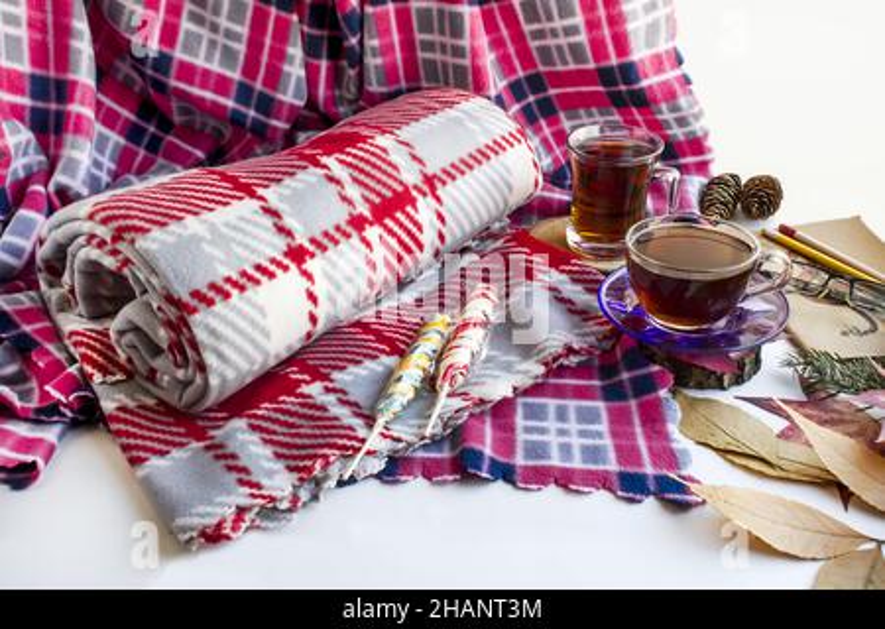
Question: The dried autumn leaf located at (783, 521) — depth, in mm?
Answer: ~1036 mm

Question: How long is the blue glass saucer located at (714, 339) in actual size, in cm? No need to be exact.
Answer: ~13 cm

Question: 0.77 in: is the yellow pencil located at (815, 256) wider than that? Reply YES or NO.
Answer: NO

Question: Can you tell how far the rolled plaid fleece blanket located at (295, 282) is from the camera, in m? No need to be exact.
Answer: ~1.13 m

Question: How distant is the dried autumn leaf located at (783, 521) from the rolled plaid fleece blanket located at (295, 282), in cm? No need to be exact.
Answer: ~38 cm

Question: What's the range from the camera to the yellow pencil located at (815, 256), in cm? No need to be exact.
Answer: ~126 cm

